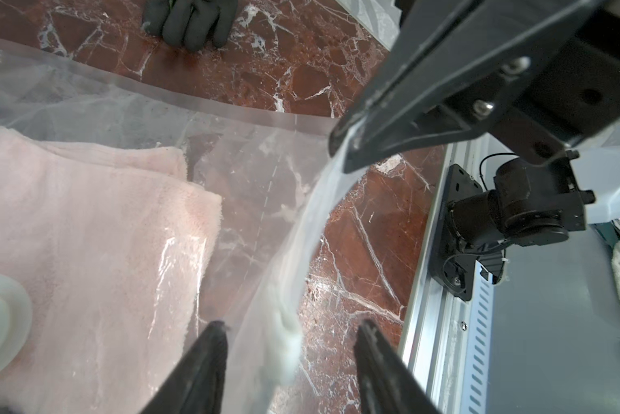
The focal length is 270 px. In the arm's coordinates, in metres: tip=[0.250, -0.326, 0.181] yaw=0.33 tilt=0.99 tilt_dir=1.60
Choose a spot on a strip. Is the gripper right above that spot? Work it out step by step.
Strip: pixel (308, 232)
Going straight down, the gripper lands at: (210, 326)
Offset right in the picture ~ -0.001 m
Offset up in the picture ~ 0.028 m
Picture right, in the arm's axes = (cos(yaw), sin(yaw)) = (cos(0.33), sin(0.33)) = (0.946, 0.324)
Picture up, in the arm's axes = (-sin(yaw), cos(yaw)) = (-0.324, 0.946)
Move = offset right * picture right + offset up * picture up = -0.001 * (0.946, 0.324) + 0.028 * (-0.324, 0.946) = (-0.010, 0.026) m
New position = tip + move = (0.250, -0.326) + (-0.010, 0.026) = (0.240, -0.300) m
Distance to move = sqrt((-0.010)**2 + 0.026**2) = 0.028 m
Lined up (within 0.02 m)? 0.028 >= 0.02, so no
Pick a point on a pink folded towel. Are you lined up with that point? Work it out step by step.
Pink folded towel: pixel (72, 232)
Going straight down, the gripper lands at: (210, 326)
Offset right in the picture ~ -0.104 m
Offset up in the picture ~ 0.052 m
Picture right, in the arm's axes = (cos(yaw), sin(yaw)) = (cos(0.33), sin(0.33)) = (0.946, 0.324)
Picture up, in the arm's axes = (-sin(yaw), cos(yaw)) = (-0.324, 0.946)
Move = offset right * picture right + offset up * picture up = -0.104 * (0.946, 0.324) + 0.052 * (-0.324, 0.946) = (-0.115, 0.015) m
New position = tip + move = (0.250, -0.326) + (-0.115, 0.015) = (0.135, -0.311) m
Distance to move = sqrt((-0.115)**2 + 0.015**2) = 0.116 m
Lined up (within 0.02 m)? 0.116 >= 0.02, so no
